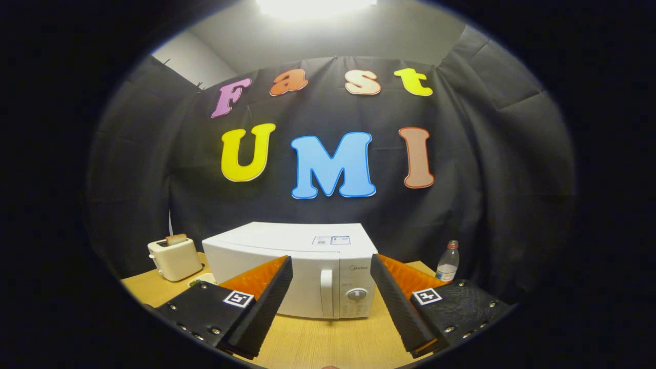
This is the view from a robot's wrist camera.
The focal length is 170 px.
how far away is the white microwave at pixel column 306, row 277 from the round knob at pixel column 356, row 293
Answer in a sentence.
Going straight from the round knob at pixel column 356, row 293 to the white microwave at pixel column 306, row 277 covers 102 millimeters.
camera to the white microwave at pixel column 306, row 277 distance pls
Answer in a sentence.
The white microwave at pixel column 306, row 277 lies at roughly 261 millimeters from the camera.
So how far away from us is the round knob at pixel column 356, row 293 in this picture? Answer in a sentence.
The camera depth at the round knob at pixel column 356, row 293 is 256 millimeters.
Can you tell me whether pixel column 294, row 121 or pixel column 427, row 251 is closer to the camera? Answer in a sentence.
In the comparison between pixel column 294, row 121 and pixel column 427, row 251, the closer to the camera is pixel column 427, row 251.
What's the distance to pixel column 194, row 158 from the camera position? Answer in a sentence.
From the lens, pixel column 194, row 158 is about 693 millimeters away.
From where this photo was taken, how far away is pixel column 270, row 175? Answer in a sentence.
The camera is separated from pixel column 270, row 175 by 688 millimeters.
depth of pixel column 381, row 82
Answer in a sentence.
Pixel column 381, row 82 lies at roughly 658 millimeters from the camera.
